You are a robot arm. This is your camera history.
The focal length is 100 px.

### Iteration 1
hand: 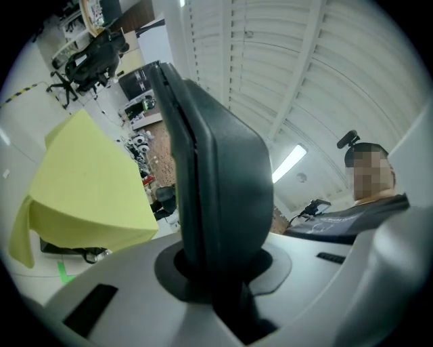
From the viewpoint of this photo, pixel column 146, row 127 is 403 cm away.

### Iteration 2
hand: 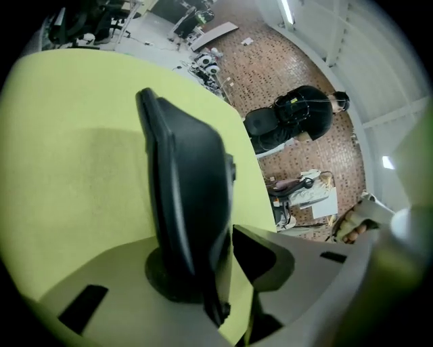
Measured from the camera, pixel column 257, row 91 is 196 cm away.
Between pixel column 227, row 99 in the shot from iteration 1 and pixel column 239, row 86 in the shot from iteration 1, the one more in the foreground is pixel column 239, row 86 in the shot from iteration 1.
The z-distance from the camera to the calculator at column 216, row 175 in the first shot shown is 6 cm.
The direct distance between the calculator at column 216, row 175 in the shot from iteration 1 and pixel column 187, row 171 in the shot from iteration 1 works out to 2 cm.
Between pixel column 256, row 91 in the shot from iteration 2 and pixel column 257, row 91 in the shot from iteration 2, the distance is 4 cm.
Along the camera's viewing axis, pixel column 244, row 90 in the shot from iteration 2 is 212 cm out.
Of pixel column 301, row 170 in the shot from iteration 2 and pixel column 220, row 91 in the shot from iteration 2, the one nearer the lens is pixel column 301, row 170 in the shot from iteration 2.
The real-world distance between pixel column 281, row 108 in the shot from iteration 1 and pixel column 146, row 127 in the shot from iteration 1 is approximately 530 cm.
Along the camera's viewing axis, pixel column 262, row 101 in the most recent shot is 197 cm out.
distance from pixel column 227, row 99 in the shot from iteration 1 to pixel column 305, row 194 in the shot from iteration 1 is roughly 299 cm
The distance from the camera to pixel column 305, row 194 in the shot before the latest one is 196 cm.
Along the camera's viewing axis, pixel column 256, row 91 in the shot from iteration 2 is 198 cm out.
